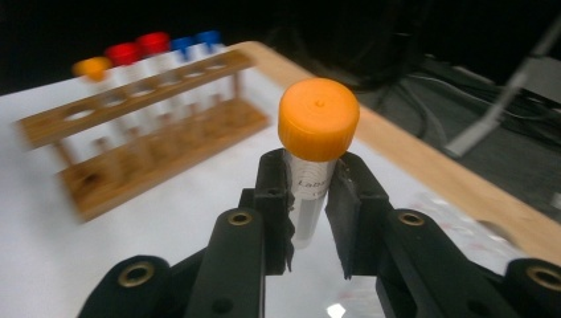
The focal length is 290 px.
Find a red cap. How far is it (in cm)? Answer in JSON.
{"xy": [123, 53], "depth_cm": 24.9}
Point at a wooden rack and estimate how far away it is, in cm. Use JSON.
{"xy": [103, 180], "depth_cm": 29.4}
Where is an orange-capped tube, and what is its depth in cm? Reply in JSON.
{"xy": [318, 109], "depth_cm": 6.4}
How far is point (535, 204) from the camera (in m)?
1.140
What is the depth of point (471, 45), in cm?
176.8
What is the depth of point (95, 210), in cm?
27.5
